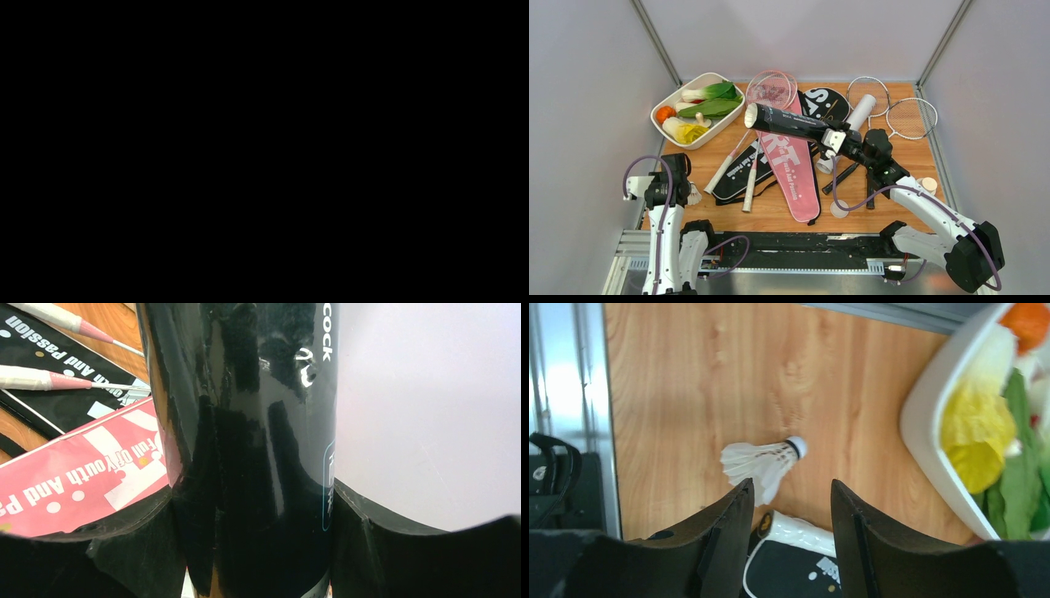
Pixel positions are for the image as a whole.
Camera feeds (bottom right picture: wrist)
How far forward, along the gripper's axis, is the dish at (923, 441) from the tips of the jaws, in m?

0.122 m from the fingertips.

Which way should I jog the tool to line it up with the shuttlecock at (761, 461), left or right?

Left.

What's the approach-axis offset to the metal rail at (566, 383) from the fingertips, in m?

Approx. 0.096 m.

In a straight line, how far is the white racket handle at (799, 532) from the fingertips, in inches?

I'd put it at 5.5 in.

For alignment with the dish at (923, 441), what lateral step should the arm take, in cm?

From here, 14.9 cm right.

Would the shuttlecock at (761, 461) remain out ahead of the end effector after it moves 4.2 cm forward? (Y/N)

Y.

